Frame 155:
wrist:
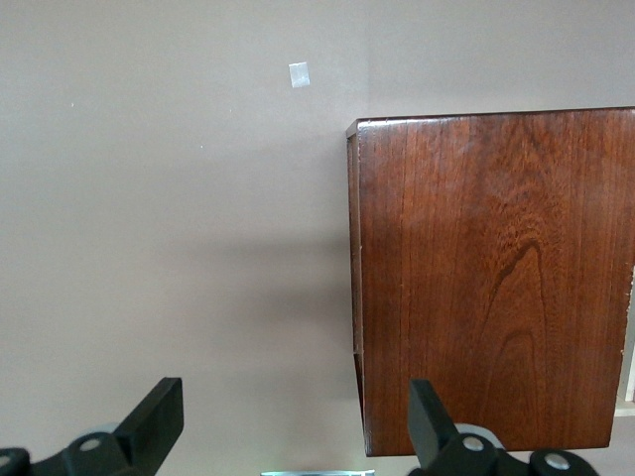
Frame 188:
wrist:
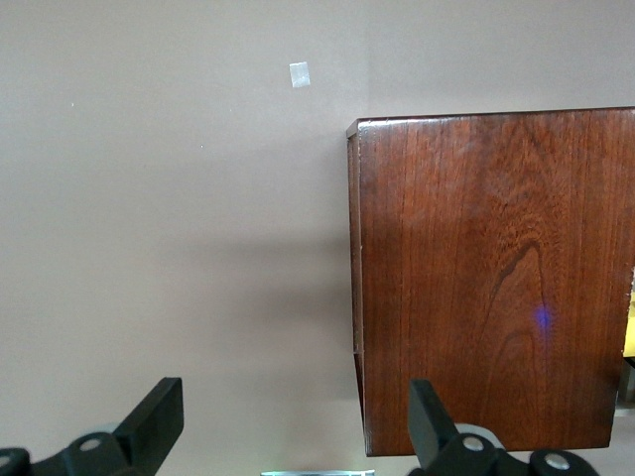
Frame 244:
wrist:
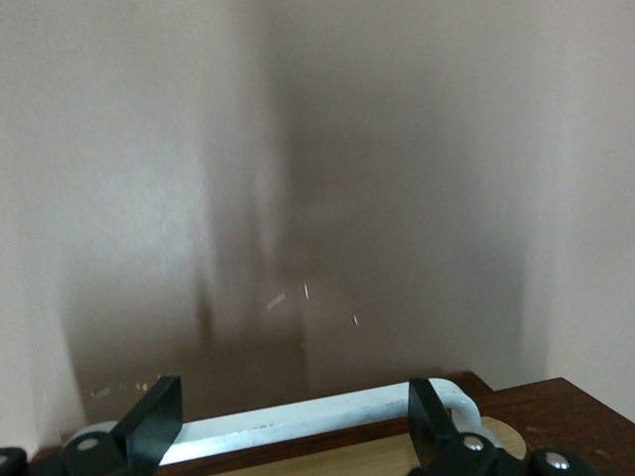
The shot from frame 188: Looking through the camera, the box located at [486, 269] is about 36 centimeters away.
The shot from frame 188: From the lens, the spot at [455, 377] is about 38 centimeters away.
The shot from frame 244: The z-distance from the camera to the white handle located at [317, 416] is 15 centimeters.
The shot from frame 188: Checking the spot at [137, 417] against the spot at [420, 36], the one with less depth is the spot at [137, 417].
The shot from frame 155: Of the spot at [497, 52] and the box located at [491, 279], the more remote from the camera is the spot at [497, 52].
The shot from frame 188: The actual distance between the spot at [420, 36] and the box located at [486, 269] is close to 33 centimeters.
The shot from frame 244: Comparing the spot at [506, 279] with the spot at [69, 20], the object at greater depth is the spot at [506, 279].
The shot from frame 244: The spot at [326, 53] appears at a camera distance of 27 centimeters.
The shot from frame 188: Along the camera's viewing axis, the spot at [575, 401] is 39 centimeters out.
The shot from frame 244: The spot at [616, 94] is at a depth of 31 centimeters.
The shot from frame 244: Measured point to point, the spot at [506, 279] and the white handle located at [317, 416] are 24 centimeters apart.
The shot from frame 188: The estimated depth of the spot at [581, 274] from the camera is 36 centimeters.
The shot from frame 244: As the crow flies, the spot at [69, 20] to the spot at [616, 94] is 41 centimeters.
